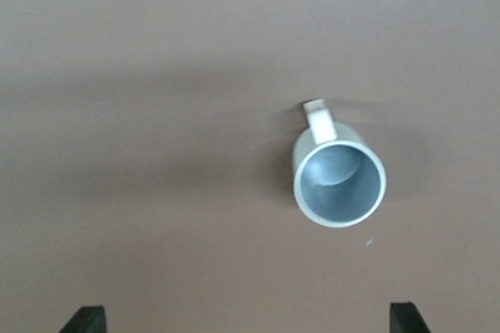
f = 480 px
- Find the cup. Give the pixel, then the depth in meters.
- [340, 174], 0.508m
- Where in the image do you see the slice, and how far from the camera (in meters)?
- Not in frame
